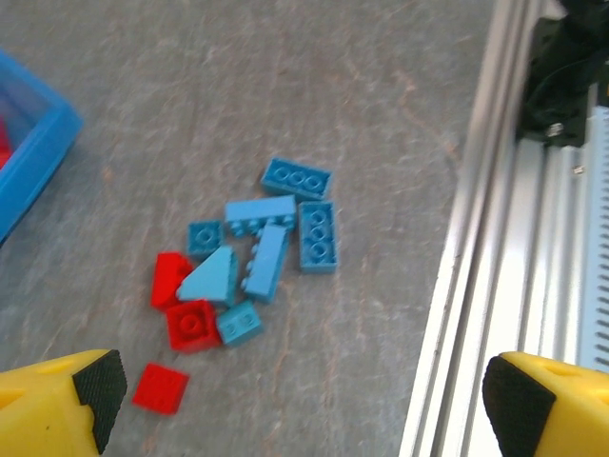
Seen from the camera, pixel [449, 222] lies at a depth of 366 millimetres.
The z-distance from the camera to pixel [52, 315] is 337 millimetres.
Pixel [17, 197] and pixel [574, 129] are 568 millimetres apart.
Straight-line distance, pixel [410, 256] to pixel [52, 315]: 333 millimetres.
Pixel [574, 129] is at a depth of 397 millimetres.
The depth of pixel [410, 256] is 352 millimetres.
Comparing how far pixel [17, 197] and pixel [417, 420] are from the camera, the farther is pixel [17, 197].
